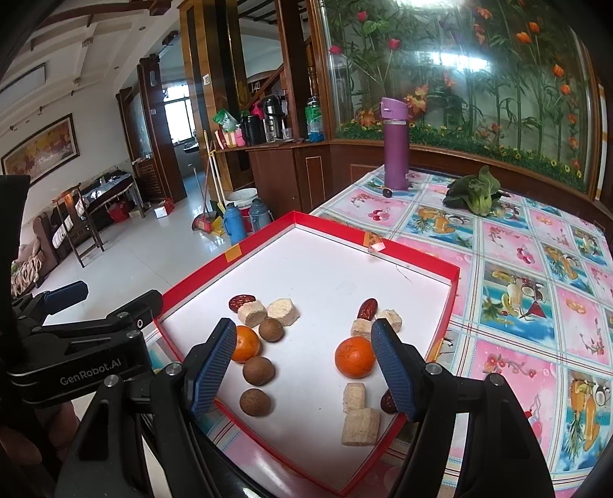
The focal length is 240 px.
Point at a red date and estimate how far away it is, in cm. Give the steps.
Position in the image: (237, 301)
Edge pixels: (229, 308), (250, 295)
Span in the image = √((250 - 229)² + (308 - 295)²) = 25 px
Real span ≈ 2.6 cm
Distance = focal length × real span / span in the image = 240 × 2.6 / 25 = 25.0 cm
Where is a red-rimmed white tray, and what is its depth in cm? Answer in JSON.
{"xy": [320, 263], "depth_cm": 30.6}
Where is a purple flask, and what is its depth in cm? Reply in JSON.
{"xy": [394, 111], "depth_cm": 41.8}
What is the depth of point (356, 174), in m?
1.412
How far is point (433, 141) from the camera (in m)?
1.089
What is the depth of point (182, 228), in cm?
234.5
